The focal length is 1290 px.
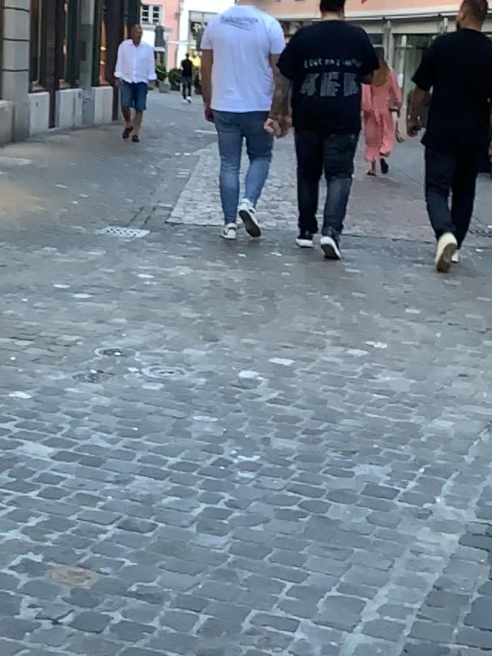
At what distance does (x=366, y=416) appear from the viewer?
4679 mm

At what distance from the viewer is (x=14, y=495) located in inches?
142

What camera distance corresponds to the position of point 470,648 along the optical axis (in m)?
2.90

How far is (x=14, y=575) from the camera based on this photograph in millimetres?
3092

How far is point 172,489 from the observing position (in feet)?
12.4
